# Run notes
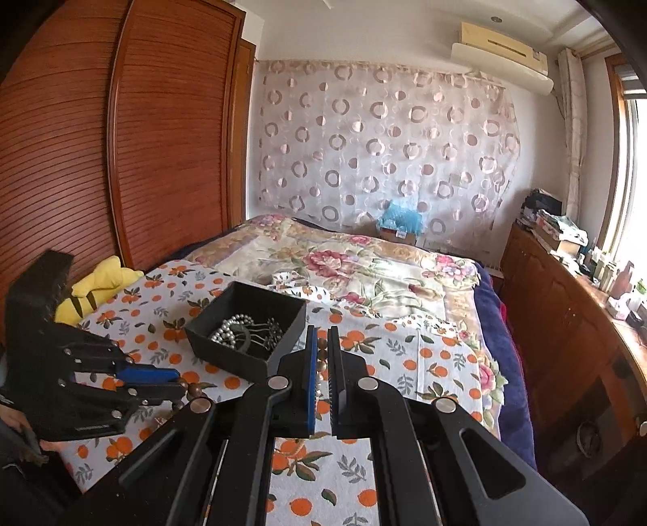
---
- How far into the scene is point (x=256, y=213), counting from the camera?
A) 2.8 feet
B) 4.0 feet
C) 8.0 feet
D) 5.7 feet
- C)
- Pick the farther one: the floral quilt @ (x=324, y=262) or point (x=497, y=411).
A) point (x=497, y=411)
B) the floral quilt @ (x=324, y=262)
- B)
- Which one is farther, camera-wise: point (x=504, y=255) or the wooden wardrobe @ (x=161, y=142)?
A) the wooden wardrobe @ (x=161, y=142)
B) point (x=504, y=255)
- B)
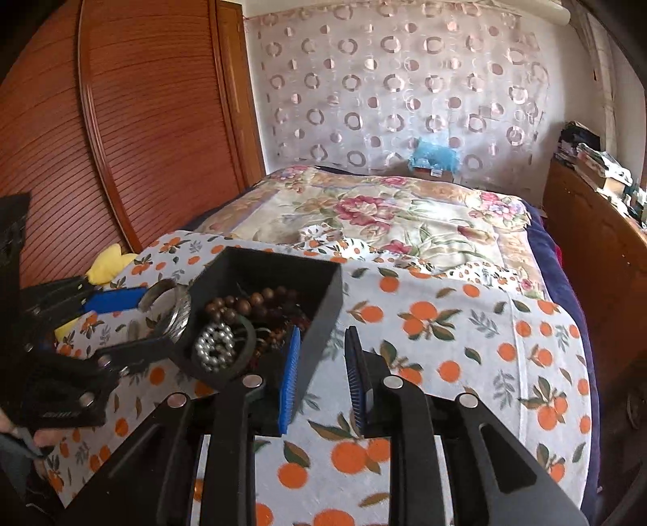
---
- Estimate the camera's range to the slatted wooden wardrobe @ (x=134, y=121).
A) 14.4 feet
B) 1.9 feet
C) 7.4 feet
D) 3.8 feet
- B)
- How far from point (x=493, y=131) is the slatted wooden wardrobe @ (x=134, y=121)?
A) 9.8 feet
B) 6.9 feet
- B)
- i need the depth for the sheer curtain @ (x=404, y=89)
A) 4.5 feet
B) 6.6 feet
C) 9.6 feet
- A)
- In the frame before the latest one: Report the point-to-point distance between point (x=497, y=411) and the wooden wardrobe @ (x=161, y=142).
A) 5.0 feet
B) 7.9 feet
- A)
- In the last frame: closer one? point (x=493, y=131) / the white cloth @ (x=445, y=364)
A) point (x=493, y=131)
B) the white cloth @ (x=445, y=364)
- B)
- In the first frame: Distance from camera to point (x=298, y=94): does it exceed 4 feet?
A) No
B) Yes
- B)
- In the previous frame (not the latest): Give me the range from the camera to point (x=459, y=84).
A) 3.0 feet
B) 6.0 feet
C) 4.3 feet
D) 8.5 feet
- C)
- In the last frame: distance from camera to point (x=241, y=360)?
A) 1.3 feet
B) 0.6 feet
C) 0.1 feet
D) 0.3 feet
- B)
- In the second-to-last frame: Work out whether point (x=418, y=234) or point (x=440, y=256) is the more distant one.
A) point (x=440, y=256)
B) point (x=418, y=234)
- B)
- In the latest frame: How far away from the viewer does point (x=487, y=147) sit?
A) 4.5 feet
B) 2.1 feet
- A)
